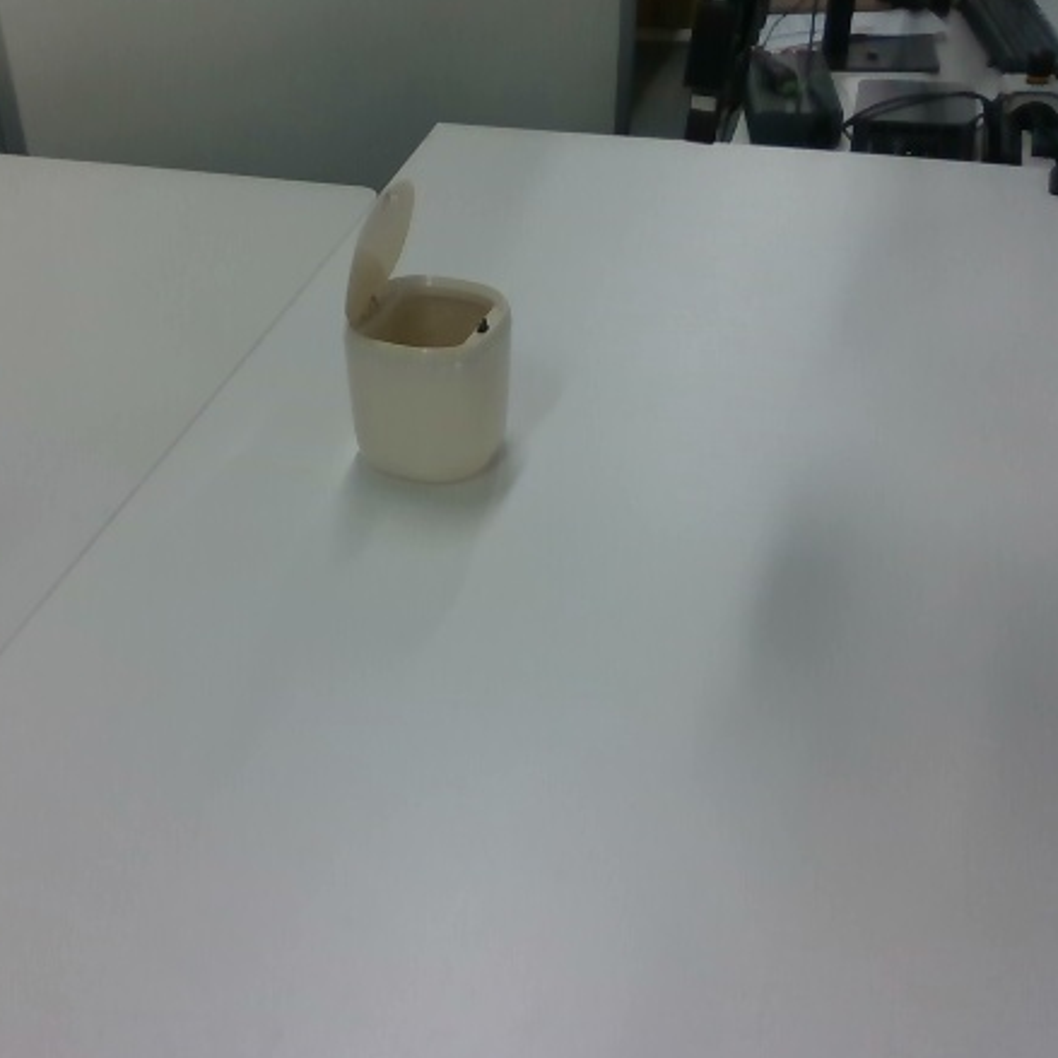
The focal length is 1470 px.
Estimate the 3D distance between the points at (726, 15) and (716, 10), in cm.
0.7
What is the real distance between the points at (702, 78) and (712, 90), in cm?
1.0
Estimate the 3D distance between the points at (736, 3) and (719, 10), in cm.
1.1
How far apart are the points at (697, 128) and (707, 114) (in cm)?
1.3
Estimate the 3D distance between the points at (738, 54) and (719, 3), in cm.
4.7
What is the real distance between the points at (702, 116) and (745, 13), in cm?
7.1
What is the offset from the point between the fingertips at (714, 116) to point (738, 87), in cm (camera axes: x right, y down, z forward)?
2.4, -2.8, 2.5
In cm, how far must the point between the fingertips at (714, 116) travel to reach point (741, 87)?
4.5
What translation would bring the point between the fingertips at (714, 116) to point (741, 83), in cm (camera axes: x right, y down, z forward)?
2.5, -3.1, 2.2
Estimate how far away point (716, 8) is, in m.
0.949
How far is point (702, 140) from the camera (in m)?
1.020
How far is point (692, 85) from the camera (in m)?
0.977
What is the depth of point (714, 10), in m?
0.951
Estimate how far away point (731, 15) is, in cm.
94.7
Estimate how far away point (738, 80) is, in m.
1.080
